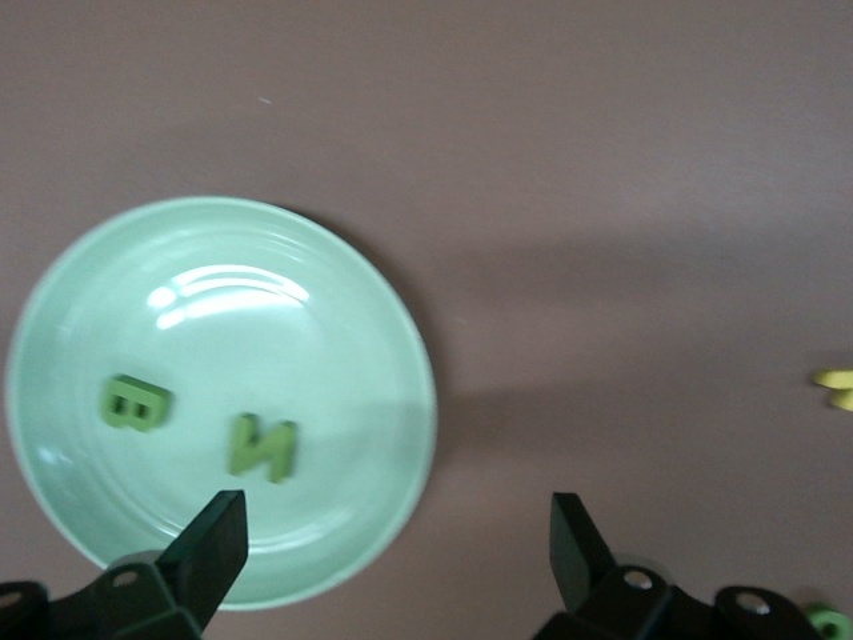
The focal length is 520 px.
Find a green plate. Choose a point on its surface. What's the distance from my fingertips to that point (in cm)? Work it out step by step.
Where the fingertips would meet: pixel (398, 521), depth ≈ 16.4 cm
Green plate: pixel (387, 334), depth ≈ 24.7 cm
Ahead = object depth − fingertip depth = 24.7 − 16.4 = 8.3 cm
Right of the fingertips ≈ -1.0 cm
Down from the fingertips ≈ -5.8 cm
Distance = √(ahead² + right² + down²) = √(8.3² + (-1.0)² + (-5.8)²) = 10.2 cm
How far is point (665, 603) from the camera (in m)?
0.098
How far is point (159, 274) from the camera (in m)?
0.250
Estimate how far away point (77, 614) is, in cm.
10.0
